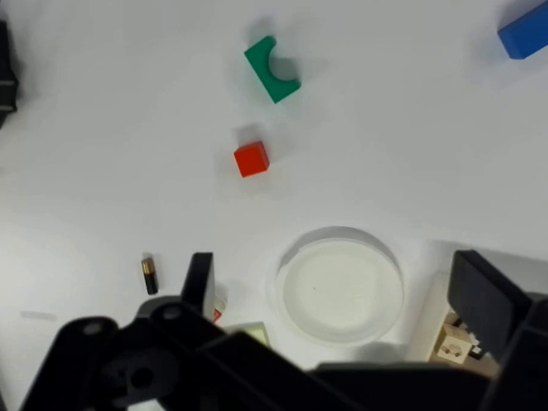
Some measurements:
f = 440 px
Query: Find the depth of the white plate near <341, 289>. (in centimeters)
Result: 54 cm
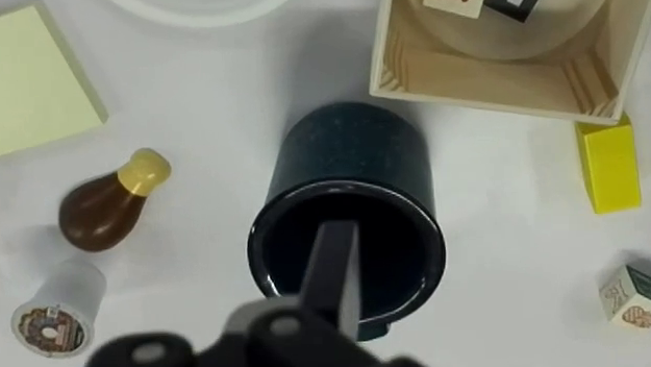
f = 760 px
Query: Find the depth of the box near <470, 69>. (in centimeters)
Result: 41 cm
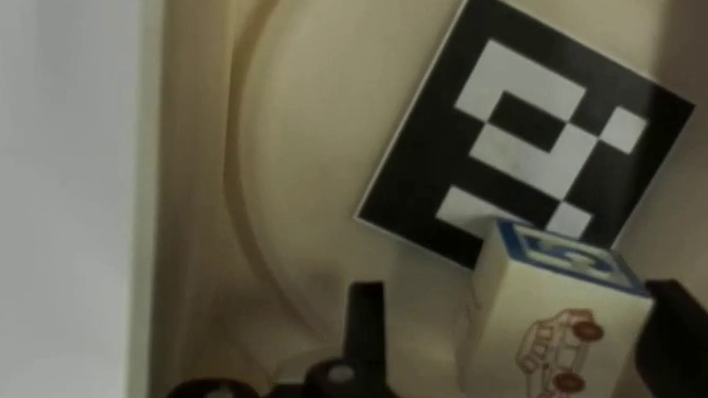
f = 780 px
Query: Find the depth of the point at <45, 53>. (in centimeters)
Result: 16 cm
